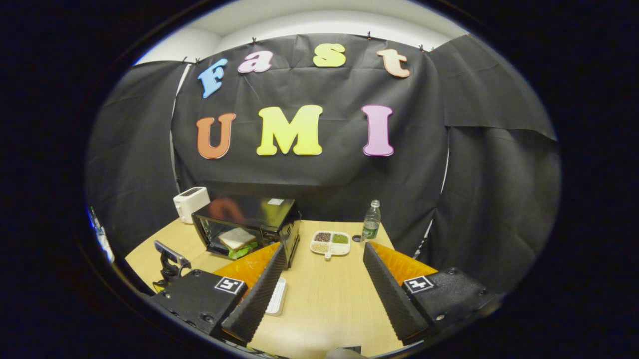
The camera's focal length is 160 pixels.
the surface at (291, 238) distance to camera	0.500 m
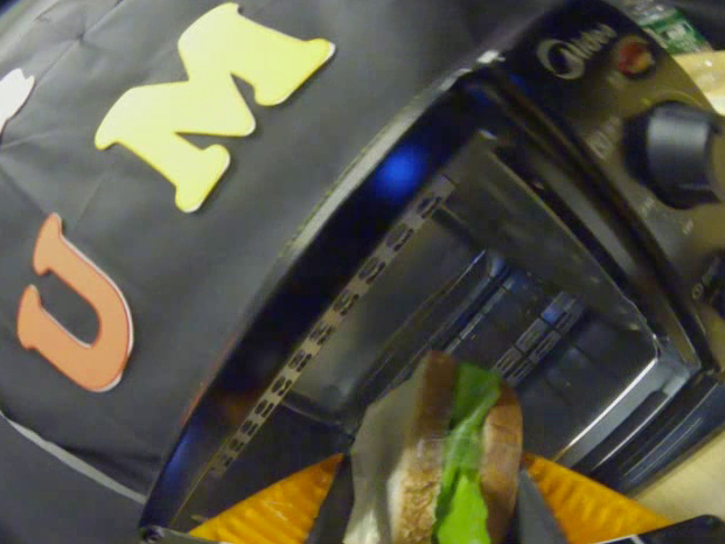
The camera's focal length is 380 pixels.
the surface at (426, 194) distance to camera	0.087 m
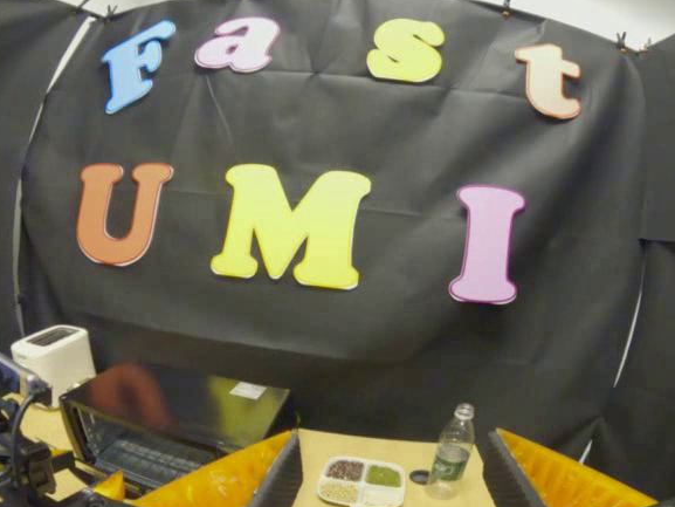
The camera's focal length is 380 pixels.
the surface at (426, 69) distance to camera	0.809 m
